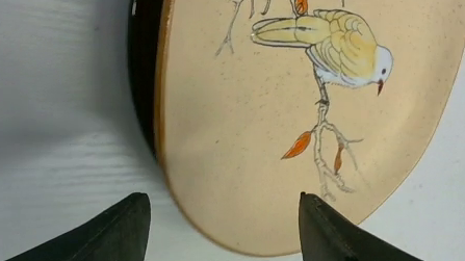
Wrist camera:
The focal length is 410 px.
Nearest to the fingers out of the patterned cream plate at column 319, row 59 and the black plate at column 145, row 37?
black plate
